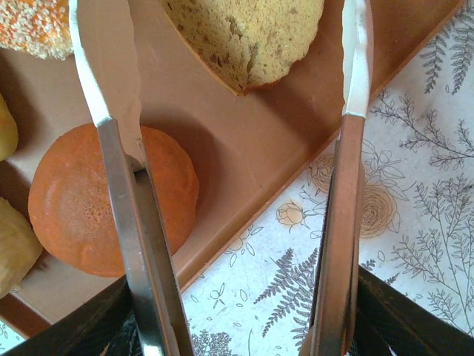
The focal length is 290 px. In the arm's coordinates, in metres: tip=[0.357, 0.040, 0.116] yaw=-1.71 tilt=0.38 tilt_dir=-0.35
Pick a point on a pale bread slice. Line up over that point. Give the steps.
Pale bread slice: pixel (249, 41)
Where the gripper would land: (230, 213)
Offset right in the image ≈ 0.012 m
Offset up in the image ≈ 0.103 m
Image right, in the arm's axes = (cos(yaw), sin(yaw)) = (cos(-1.71), sin(-1.71)) = (-0.139, -0.990)
Image up, in the arm's axes = (-sin(yaw), cos(yaw)) = (0.990, -0.139)
Move = offset right × image right + offset up × image up = 0.012 × (-0.139, -0.990) + 0.103 × (0.990, -0.139) = (0.100, -0.026) m
Goal = tip + move = (0.357, 0.040) + (0.100, -0.026) = (0.457, 0.014) m
Length of the move = √(0.100² + (-0.026)²) = 0.103 m
Lined up before the move (within 0.02 m)? 0.103 ≥ 0.02, so no
